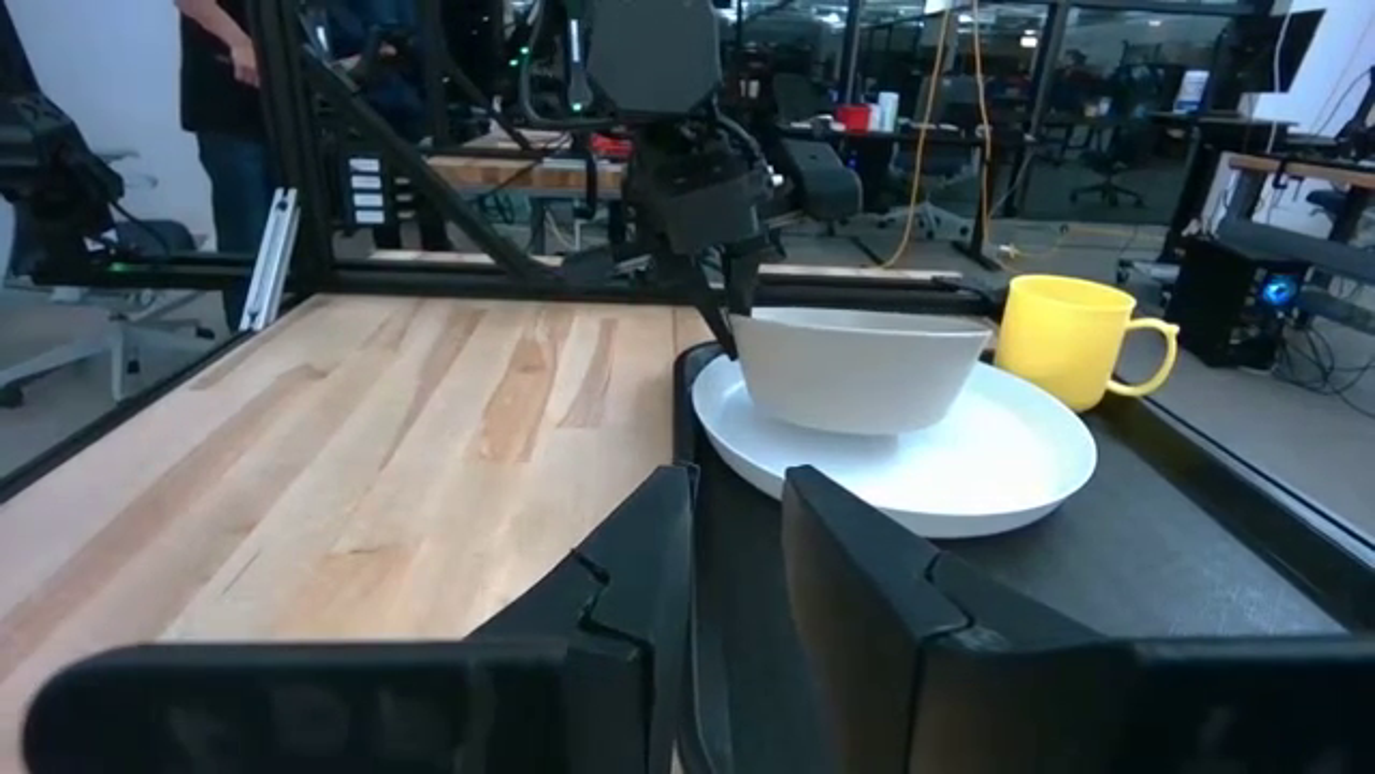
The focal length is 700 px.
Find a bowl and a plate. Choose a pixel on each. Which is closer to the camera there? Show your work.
Bowl: at (849, 366), depth ≈ 37.8 cm
Plate: at (967, 461), depth ≈ 44.6 cm
Depths: 37.8 < 44.6
Answer: bowl
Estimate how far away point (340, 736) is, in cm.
3.5
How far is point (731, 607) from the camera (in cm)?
32.3
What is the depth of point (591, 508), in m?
0.393
